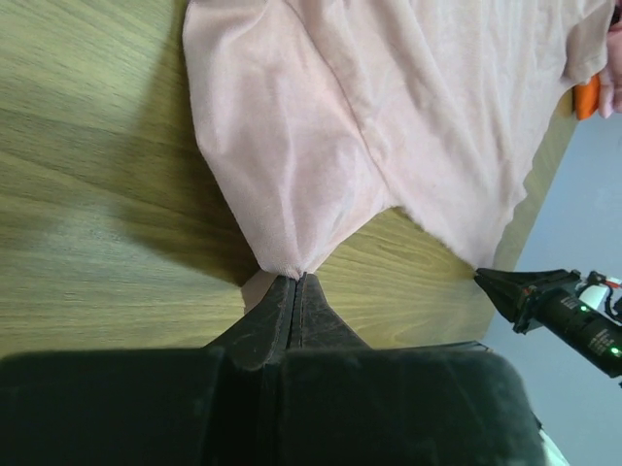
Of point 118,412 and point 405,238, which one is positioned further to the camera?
point 405,238

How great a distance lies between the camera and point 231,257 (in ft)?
0.745

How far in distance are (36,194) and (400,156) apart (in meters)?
0.251

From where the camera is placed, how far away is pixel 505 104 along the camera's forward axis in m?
0.436

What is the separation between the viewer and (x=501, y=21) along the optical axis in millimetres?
363

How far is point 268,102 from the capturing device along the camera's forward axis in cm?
19.3

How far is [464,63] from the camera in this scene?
0.337 m

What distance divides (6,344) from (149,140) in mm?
104

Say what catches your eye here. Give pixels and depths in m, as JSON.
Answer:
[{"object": "cloth", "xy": [389, 116], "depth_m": 0.284}]

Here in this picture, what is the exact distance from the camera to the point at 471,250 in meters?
0.530

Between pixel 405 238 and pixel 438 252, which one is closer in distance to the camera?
pixel 405 238

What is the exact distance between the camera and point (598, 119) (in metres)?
0.745

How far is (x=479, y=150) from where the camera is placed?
41.9 centimetres

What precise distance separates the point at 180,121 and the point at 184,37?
3.6 cm

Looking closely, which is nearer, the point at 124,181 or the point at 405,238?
the point at 124,181

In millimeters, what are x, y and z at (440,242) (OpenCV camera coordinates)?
(149, 4, 444)

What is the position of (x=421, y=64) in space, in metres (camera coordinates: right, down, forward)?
(0.080, -0.129, 0.279)

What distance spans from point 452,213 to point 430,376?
42.8cm
